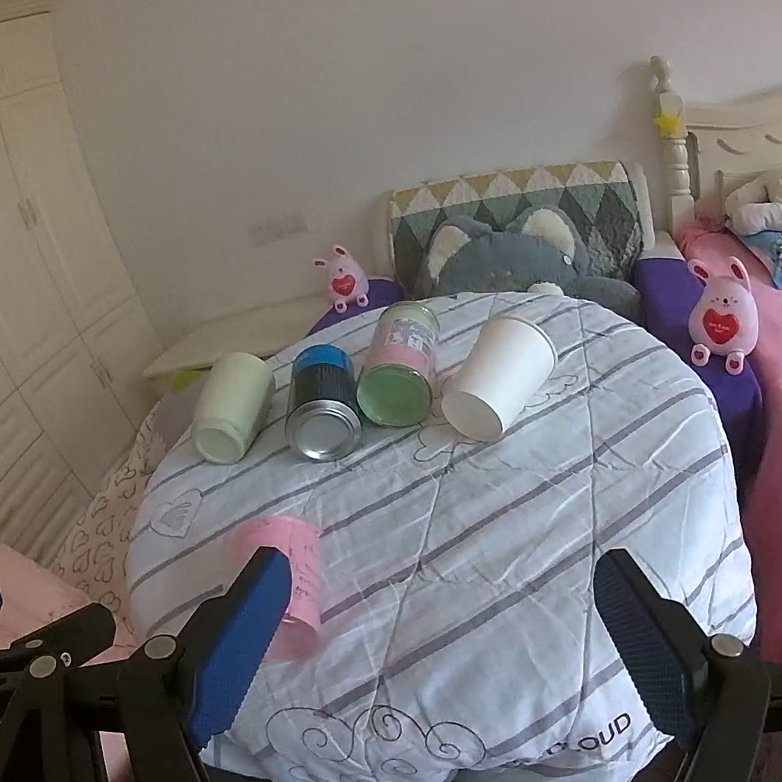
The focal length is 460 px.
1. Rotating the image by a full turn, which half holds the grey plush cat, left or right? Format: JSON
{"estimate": "right"}
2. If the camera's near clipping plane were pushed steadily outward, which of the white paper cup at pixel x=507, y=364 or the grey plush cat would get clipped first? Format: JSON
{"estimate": "the white paper cup"}
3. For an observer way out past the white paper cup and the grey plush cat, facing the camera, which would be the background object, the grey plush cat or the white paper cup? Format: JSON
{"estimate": "the white paper cup"}
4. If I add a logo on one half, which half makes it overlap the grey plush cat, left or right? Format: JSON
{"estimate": "right"}
